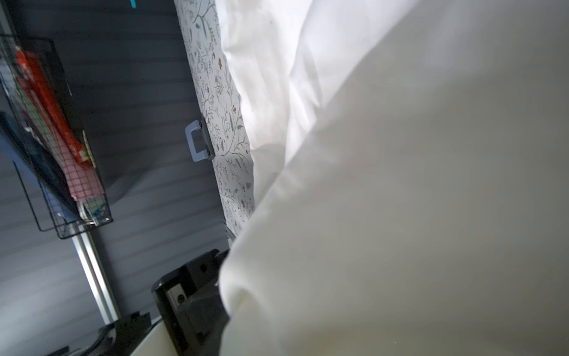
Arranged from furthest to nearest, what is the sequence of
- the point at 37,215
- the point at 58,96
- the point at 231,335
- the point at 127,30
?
1. the point at 127,30
2. the point at 37,215
3. the point at 58,96
4. the point at 231,335

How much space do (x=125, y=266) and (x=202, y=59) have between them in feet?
1.94

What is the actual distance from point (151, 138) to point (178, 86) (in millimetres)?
167

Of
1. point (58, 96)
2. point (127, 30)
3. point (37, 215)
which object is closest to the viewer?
point (58, 96)

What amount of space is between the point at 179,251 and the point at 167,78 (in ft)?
1.65

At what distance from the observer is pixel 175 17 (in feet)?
1.93

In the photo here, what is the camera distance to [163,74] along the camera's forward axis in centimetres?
59.1

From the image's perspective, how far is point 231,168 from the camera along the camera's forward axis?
0.45 meters

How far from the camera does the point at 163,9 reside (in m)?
0.57

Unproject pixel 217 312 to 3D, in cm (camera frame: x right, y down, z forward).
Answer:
(-4.6, 8.5, 14.0)

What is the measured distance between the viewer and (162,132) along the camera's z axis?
60.7 cm

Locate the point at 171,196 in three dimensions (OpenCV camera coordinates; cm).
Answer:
(-35.5, 5.4, 64.0)

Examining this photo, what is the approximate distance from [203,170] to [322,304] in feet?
2.21

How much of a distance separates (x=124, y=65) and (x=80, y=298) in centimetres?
61.4

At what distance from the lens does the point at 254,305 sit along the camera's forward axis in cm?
6.9

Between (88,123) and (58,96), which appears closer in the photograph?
(58,96)

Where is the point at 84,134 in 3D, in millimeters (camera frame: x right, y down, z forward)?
(-425, -85, 425)

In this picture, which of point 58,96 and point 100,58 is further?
point 100,58

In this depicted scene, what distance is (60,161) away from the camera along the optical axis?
0.40 meters

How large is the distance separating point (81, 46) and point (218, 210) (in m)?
0.54

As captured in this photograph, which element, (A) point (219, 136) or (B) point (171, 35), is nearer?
(A) point (219, 136)

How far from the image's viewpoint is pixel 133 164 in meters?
0.58

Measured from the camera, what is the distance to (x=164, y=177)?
0.62 metres
